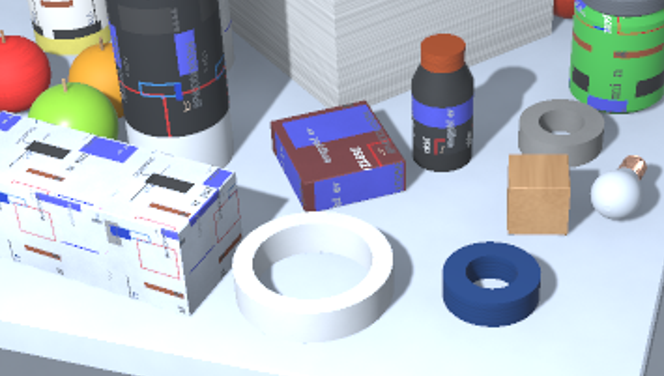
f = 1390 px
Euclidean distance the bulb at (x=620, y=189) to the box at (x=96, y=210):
336 millimeters.
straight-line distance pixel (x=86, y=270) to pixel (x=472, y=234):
255 millimeters.
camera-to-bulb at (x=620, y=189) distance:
911 millimeters.
